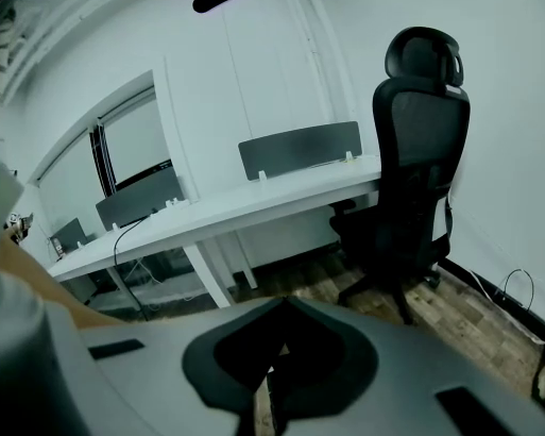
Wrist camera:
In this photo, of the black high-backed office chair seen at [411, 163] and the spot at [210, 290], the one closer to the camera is the black high-backed office chair seen at [411, 163].
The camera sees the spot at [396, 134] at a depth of 324 millimetres.
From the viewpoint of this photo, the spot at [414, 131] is 329 millimetres away.
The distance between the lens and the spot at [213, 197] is 880 millimetres.
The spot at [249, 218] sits 485 millimetres from the camera.
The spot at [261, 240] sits 1262 millimetres from the camera.
